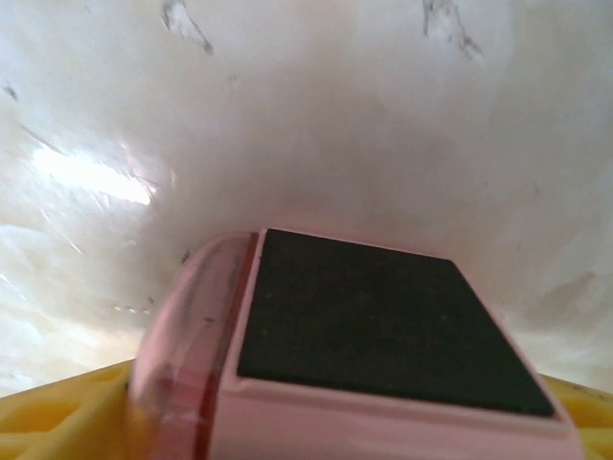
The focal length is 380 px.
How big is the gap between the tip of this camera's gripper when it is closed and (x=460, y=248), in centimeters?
4.9

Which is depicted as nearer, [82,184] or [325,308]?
[325,308]

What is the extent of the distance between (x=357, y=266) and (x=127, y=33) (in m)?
0.067

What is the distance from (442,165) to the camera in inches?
3.38

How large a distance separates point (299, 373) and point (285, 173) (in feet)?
0.155

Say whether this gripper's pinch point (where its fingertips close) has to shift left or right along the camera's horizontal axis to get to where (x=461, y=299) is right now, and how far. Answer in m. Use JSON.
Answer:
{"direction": "right", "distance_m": 0.031}

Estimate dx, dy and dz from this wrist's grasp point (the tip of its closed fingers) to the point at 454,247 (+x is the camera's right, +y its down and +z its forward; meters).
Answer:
(0.037, -0.032, 0.001)

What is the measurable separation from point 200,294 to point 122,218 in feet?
0.095

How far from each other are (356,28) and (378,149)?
0.082ft

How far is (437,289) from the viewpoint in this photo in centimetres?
7.8

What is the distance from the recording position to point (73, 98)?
80mm

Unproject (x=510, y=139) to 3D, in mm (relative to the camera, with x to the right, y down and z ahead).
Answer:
(46, -21, 83)

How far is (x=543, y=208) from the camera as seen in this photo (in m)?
0.090

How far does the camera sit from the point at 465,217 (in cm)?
9.1

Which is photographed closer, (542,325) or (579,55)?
(579,55)

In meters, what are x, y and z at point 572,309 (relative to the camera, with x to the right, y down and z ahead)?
(0.073, 0.020, 0.102)

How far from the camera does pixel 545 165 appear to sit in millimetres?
86

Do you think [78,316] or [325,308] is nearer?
[325,308]

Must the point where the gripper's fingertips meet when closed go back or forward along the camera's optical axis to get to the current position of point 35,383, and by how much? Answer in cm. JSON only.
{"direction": "forward", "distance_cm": 2.2}

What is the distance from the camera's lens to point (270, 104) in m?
0.081

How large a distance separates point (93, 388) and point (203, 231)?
0.040m

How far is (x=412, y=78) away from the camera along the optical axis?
78 mm

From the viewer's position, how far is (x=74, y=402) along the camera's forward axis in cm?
7.0

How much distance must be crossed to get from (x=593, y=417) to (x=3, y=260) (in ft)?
0.446

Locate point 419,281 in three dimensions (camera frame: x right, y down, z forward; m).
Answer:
(0.024, 0.010, 0.080)
